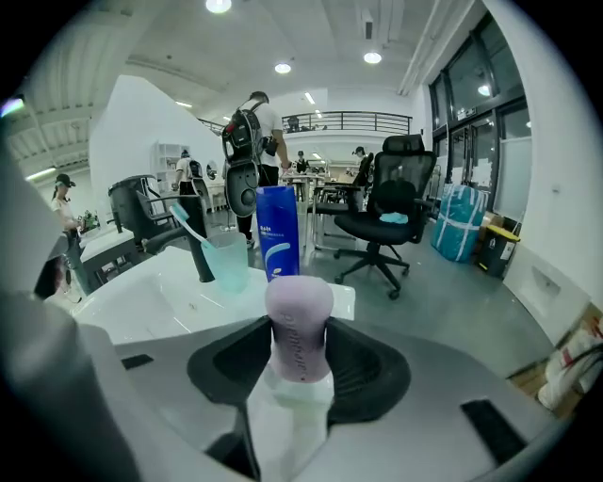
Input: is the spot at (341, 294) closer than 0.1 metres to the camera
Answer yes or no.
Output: no
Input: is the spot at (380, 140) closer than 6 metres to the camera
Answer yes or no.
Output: yes
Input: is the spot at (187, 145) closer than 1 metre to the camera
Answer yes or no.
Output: no
